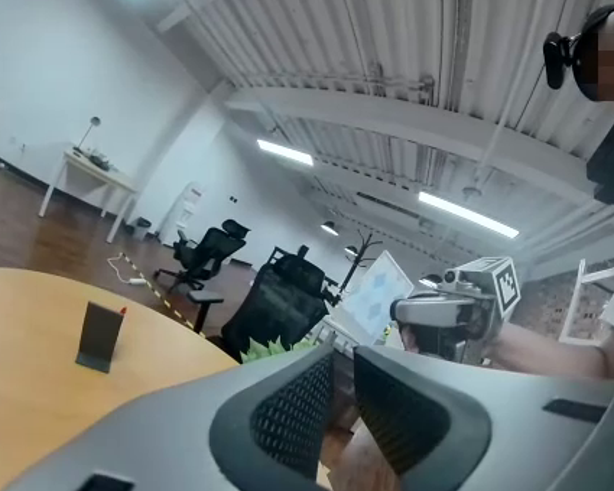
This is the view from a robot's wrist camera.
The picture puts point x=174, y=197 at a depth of 3.60 m.
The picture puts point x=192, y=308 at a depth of 2.40 m.
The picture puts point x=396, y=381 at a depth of 0.08 m.
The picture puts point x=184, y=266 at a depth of 2.41 m.
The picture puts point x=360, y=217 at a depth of 5.05 m.
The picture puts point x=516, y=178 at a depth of 1.71 m.
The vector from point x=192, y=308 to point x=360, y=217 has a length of 3.96 m.
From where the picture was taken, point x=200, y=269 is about 2.46 m away.
